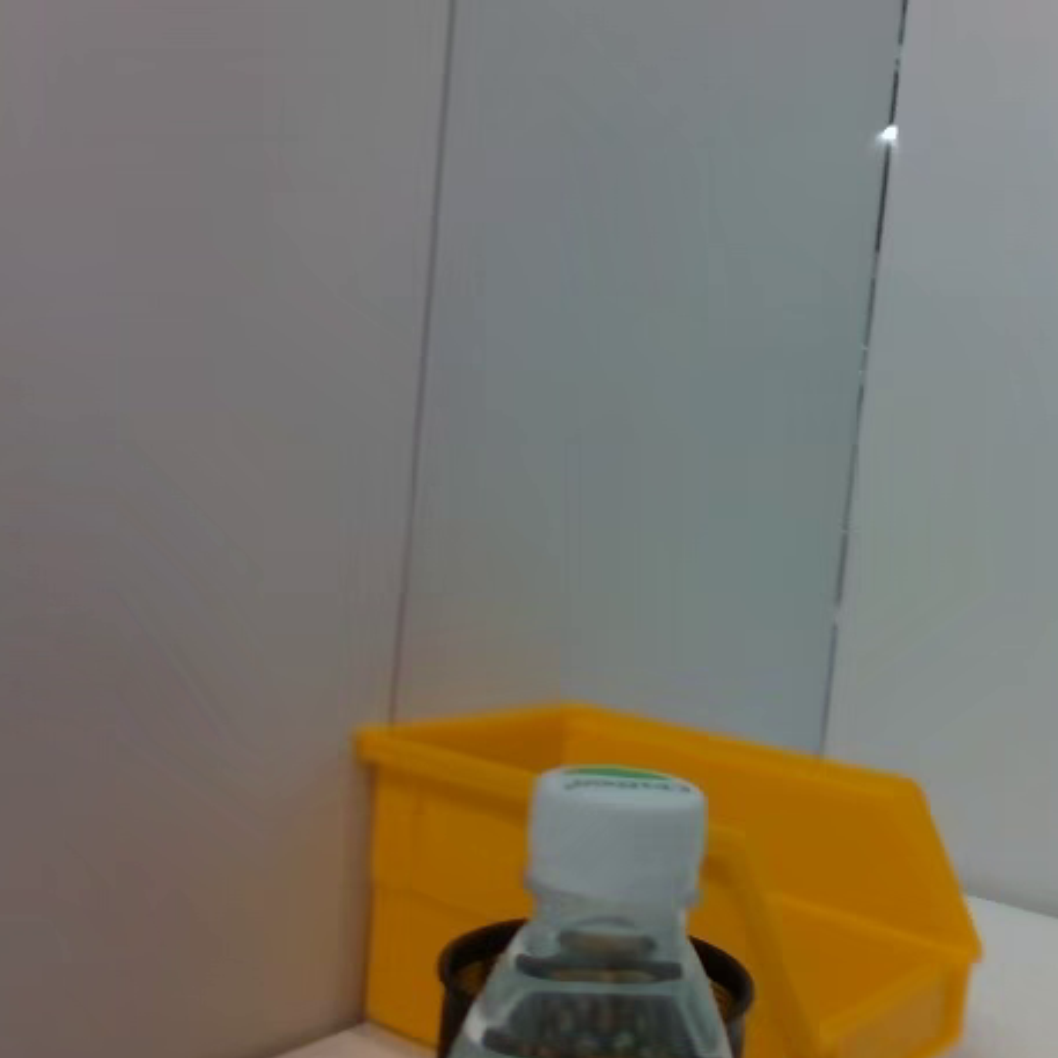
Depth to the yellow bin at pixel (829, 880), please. The camera is 59 cm from the yellow bin at pixel (829, 880).
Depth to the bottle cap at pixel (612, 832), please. The camera is 24 cm from the bottle cap at pixel (612, 832).
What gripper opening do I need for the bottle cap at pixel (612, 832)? My estimate is 3 cm.
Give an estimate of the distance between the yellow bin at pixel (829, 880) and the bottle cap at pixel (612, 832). roughly 37 cm
